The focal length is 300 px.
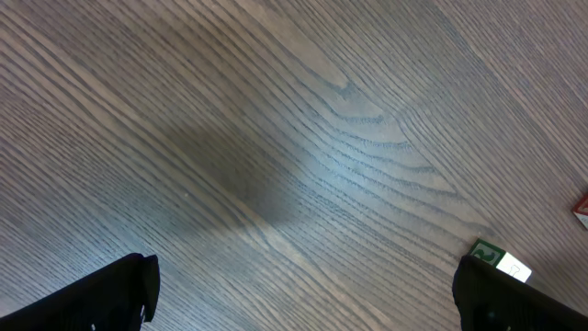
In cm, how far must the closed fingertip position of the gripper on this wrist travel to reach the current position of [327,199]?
14.7

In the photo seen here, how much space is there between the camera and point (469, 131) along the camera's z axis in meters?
0.251

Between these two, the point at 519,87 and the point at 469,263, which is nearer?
the point at 469,263

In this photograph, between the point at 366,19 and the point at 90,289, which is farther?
the point at 366,19

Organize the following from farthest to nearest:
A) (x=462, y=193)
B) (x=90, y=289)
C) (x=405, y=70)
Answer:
(x=462, y=193)
(x=405, y=70)
(x=90, y=289)

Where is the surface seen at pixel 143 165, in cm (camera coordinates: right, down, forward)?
(-10.9, 0.0, 21.4)

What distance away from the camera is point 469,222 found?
0.860ft

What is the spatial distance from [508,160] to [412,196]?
0.314ft

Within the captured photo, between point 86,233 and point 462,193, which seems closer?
point 86,233

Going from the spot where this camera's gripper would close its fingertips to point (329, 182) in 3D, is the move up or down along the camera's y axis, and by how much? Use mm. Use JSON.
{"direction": "up", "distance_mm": 21}

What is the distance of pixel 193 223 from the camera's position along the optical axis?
22.5cm

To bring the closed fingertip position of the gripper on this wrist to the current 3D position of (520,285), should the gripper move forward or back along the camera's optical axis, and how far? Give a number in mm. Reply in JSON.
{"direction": "back", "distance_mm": 24}

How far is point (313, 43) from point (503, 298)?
200mm

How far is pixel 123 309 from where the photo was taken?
0.283 feet

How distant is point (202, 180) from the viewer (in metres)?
0.222

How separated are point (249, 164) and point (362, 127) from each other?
0.305 feet

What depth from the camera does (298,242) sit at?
240 mm

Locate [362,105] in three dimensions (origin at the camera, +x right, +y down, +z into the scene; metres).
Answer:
(0.053, -0.048, 0.234)

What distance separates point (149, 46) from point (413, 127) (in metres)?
0.208

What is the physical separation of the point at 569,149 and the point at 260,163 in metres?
0.280

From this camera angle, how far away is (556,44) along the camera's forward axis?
25.4 cm

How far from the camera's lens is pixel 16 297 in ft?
0.697

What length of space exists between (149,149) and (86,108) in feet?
0.161

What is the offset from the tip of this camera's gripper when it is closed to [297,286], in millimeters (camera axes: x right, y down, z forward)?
(2, 65, 149)

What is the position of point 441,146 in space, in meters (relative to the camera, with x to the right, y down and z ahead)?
(0.122, -0.017, 0.249)

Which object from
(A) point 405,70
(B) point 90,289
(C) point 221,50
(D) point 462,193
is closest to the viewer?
(B) point 90,289

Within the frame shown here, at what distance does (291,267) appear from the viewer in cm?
24.2
